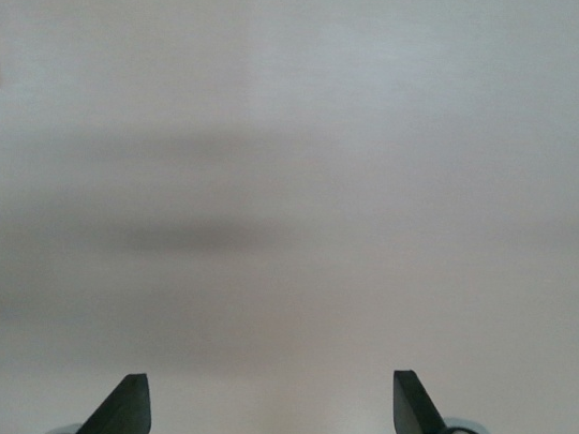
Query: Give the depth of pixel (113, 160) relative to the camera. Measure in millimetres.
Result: 472 millimetres.
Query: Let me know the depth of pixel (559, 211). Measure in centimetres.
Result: 48.0 centimetres.
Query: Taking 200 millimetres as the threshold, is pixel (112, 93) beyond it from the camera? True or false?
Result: True.
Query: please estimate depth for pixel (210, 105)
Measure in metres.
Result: 0.455 metres.
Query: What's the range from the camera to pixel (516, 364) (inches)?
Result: 21.1 inches.
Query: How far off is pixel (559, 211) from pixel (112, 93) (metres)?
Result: 0.527 metres.
